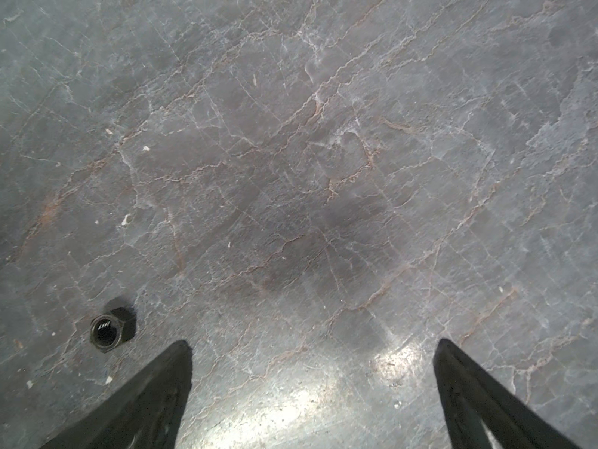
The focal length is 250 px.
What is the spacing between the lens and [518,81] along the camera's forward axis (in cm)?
15.3

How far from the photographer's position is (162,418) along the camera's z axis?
85 millimetres

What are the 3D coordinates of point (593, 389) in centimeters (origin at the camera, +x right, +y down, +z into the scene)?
(17.2, 9.0, 13.9)

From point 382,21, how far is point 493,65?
0.259ft

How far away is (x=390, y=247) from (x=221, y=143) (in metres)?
0.128

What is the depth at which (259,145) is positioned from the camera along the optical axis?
168 mm

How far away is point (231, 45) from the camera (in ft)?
0.572

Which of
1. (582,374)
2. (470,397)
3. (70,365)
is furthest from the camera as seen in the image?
(70,365)

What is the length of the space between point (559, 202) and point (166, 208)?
251 millimetres

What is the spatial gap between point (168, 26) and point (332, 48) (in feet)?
0.388

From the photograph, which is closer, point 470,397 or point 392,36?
point 470,397

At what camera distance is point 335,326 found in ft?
0.513

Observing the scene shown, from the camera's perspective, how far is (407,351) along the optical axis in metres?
0.151

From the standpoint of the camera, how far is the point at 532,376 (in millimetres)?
143

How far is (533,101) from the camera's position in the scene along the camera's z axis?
15.2 cm

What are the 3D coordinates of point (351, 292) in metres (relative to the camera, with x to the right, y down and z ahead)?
(0.033, 0.040, 0.157)

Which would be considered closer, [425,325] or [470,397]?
[470,397]

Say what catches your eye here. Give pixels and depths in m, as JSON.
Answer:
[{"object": "nut", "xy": [112, 330], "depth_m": 0.170}]
